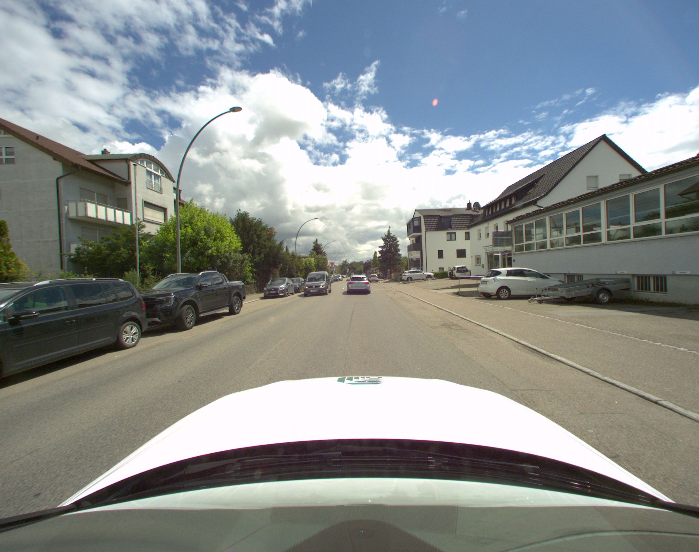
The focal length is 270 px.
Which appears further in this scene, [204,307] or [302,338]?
[204,307]

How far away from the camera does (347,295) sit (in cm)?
1973

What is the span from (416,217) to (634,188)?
3675cm

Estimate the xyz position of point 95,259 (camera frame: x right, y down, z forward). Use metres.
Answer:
(-16.33, -1.08, 18.02)

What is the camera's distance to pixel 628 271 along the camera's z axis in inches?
421

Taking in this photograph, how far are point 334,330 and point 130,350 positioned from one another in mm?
4648

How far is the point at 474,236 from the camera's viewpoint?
3648cm

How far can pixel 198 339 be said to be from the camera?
7.03m

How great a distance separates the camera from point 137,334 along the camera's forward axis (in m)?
6.69

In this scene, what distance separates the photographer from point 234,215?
26744mm

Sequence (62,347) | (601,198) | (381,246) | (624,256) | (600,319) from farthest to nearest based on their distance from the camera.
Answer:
(381,246) > (601,198) > (624,256) > (600,319) > (62,347)

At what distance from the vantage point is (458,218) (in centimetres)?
4420

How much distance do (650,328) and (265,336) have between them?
870cm

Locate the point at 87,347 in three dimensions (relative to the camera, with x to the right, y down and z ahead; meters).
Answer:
(-5.13, 1.38, 5.51)

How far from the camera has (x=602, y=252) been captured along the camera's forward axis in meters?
11.8

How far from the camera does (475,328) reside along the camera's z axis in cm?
726

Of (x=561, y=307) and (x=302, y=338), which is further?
(x=561, y=307)

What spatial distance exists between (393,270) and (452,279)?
35725 mm

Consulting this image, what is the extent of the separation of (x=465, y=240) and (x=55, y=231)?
150ft

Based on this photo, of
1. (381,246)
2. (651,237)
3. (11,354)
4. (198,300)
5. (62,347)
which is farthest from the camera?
(381,246)

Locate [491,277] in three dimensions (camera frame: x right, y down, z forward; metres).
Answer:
(7.06, 0.06, 13.40)

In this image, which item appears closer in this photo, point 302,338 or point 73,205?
point 302,338

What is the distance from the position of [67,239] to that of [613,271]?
31151mm
